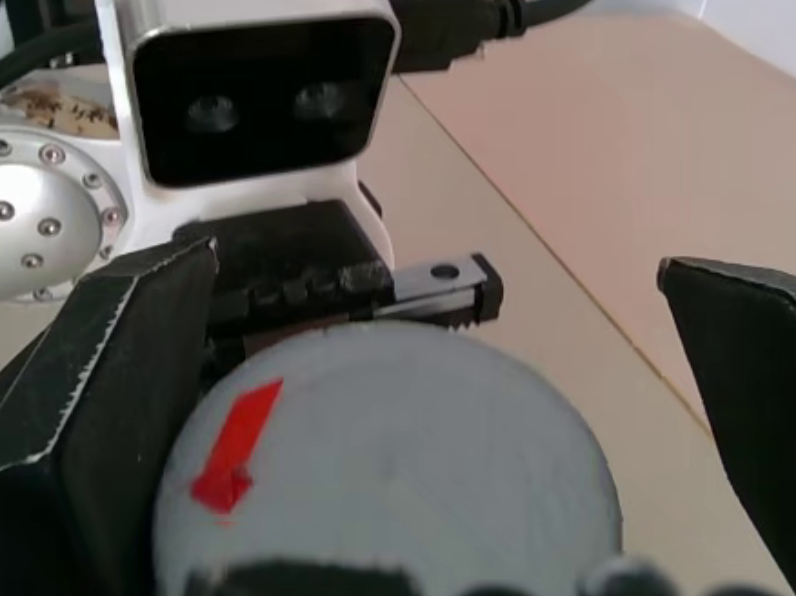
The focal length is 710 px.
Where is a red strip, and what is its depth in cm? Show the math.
Location: (224, 482)
Edges: (209, 509), (275, 381)
Size in pixels = √((275 - 209)² + (509 - 381)²) = 144 px
True size ≈ 1.5 cm
Depth = focal length × true size / size in pixels = 710 × 1.5 / 144 = 7.4 cm
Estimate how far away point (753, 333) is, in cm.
8.0
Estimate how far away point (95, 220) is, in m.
0.194
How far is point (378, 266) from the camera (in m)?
0.135
